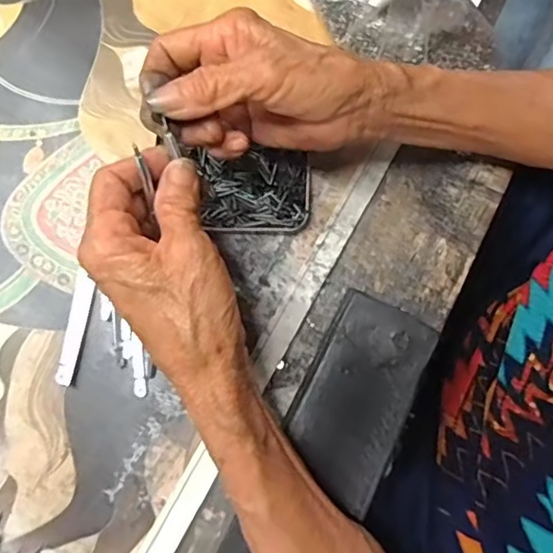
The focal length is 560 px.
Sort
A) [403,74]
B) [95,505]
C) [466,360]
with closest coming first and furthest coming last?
[403,74]
[95,505]
[466,360]

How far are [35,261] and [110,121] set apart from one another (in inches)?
3.84

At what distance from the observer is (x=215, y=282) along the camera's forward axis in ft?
0.807

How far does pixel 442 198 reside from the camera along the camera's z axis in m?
0.343

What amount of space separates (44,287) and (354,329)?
18.5cm

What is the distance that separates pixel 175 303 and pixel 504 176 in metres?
0.225

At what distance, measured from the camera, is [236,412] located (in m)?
0.250

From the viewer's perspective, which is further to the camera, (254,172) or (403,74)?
(254,172)

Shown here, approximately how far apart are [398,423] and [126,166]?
19.9 centimetres

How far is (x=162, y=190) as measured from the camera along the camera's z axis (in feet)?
0.876

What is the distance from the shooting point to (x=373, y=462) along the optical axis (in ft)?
1.039

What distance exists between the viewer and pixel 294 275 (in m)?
0.340

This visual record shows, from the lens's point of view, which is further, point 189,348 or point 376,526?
point 376,526

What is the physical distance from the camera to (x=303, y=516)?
10.48 inches

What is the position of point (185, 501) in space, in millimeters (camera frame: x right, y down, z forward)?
(-48, 119, 329)

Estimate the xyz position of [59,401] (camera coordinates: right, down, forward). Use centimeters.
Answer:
(-12.1, 6.8, 33.7)

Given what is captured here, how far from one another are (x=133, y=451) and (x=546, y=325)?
0.804 ft

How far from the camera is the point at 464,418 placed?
0.403 meters

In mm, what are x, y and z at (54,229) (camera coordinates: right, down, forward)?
(-135, -31, 350)

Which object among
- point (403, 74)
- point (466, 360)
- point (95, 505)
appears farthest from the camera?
point (466, 360)

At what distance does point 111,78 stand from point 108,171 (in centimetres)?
13.0

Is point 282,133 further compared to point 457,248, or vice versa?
point 457,248

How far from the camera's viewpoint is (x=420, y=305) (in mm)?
336
